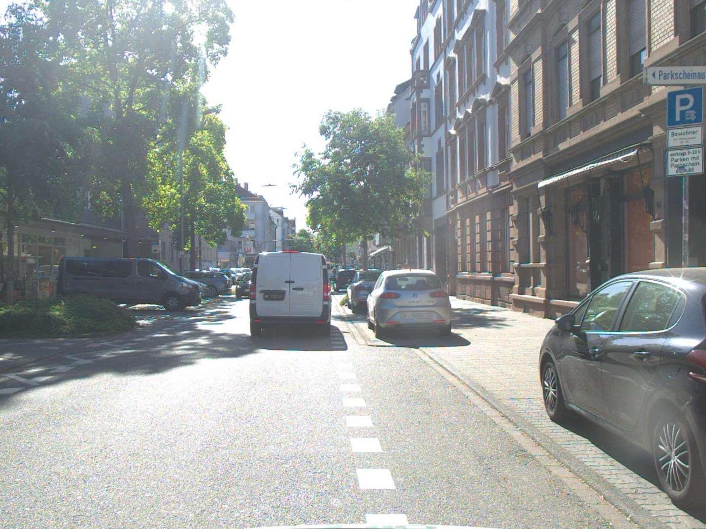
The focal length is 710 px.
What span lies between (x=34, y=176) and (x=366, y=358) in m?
11.2

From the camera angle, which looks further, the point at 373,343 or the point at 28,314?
the point at 28,314

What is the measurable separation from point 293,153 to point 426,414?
25446mm

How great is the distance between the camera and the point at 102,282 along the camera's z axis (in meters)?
27.0

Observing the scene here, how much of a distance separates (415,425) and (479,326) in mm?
11284

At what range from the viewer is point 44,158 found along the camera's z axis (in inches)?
752

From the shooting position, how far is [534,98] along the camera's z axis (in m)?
21.6

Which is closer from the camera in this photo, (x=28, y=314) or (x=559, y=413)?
(x=559, y=413)

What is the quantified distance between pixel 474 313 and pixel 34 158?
1342 cm

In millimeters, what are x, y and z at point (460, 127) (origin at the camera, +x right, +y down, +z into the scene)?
(4820, -5850, 31911)

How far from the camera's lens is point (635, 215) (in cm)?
1643

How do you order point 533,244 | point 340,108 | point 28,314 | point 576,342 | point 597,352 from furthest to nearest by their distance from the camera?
point 340,108 > point 533,244 > point 28,314 > point 576,342 > point 597,352

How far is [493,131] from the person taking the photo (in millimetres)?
27204

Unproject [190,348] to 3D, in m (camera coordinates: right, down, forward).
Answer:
(-3.10, 1.54, 13.56)

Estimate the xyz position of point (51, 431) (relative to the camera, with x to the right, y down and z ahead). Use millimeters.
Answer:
(-2820, 1495, 6642)

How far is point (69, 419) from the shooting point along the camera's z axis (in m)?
7.26

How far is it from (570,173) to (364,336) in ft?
21.6

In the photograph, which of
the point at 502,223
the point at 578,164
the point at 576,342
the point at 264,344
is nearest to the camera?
the point at 576,342

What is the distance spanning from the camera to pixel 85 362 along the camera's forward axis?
1177 cm

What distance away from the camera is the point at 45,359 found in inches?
499

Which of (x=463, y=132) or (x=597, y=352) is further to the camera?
(x=463, y=132)

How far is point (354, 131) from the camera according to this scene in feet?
95.8

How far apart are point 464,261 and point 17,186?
20231mm
